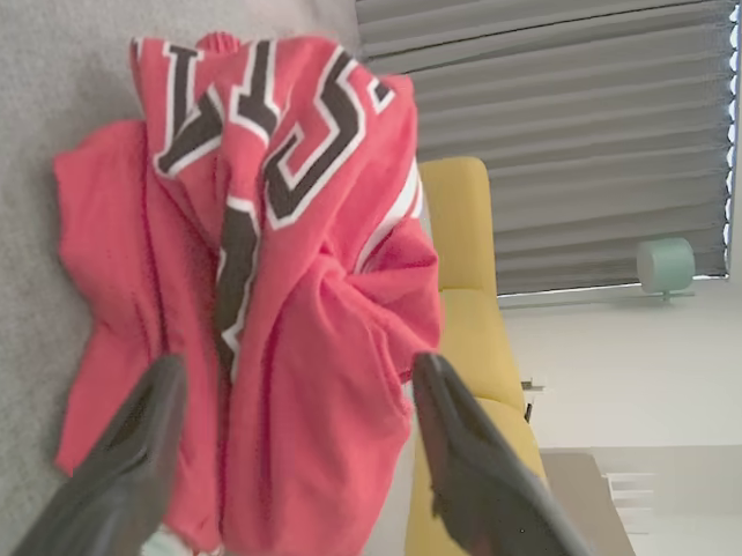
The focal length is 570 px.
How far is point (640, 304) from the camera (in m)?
2.65
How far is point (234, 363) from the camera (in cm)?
15.4
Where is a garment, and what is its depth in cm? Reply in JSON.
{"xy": [260, 324], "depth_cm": 14.5}
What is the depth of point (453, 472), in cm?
8.0
